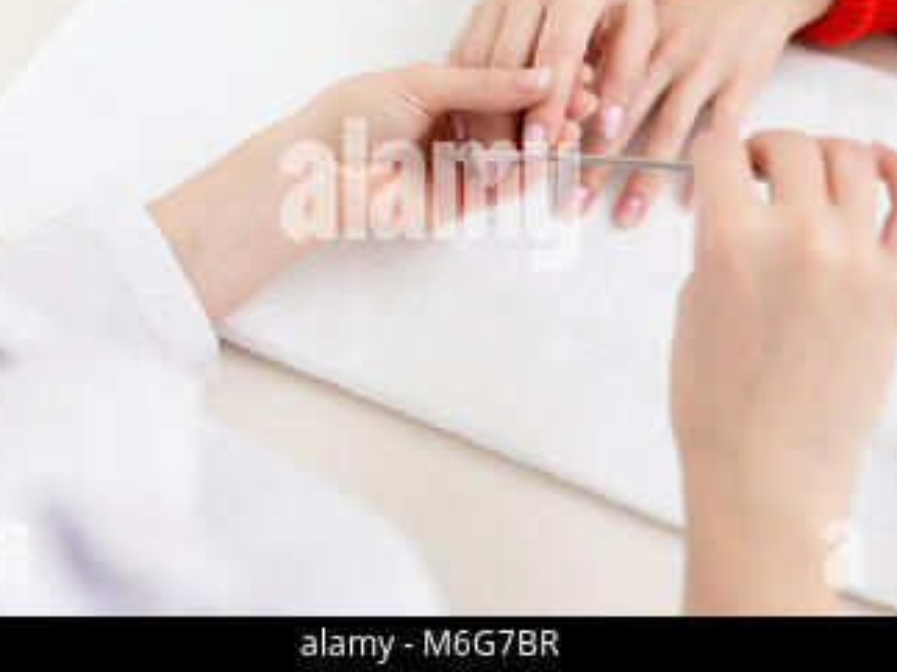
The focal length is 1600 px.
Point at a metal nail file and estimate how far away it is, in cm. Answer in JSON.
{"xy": [587, 159], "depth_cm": 62.6}
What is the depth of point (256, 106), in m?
0.686
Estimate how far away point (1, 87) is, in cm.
70.0
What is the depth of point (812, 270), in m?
0.542
